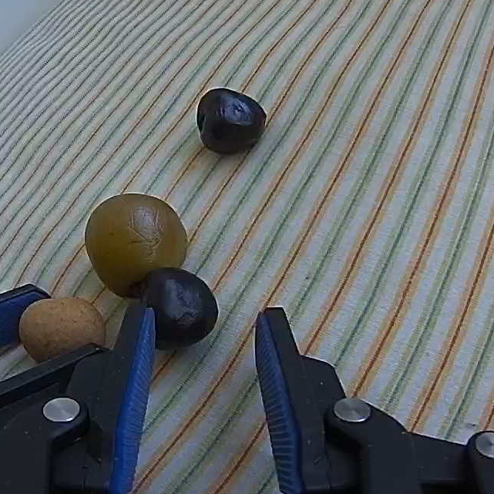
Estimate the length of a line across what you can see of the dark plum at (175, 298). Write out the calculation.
Real span ≈ 2.3 cm
Edges: (163, 268), (195, 344)
Span in pixels = √((195 - 163)² + (344 - 268)²) = 82 px
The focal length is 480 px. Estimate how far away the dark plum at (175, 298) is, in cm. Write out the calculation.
Depth = focal length · real span / span in pixels = 480 · 2.3 / 82 = 13.5 cm
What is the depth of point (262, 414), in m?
0.119
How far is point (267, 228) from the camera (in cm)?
15.4
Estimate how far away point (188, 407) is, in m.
0.127
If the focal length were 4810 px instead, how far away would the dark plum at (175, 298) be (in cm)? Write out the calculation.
Depth = focal length · real span / span in pixels = 4810 · 2.3 / 82 = 134.9 cm
